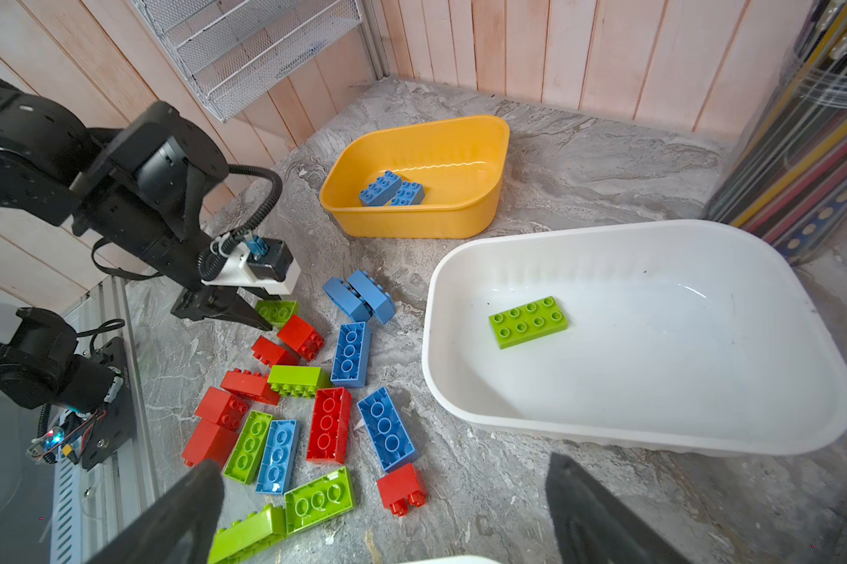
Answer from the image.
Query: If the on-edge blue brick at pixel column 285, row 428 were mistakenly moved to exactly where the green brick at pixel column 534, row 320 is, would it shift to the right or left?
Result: Right
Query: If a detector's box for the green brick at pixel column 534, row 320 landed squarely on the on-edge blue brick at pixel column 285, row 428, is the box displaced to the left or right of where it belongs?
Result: Left
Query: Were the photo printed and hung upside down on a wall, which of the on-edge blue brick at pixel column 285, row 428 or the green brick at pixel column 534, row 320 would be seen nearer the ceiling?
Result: The on-edge blue brick
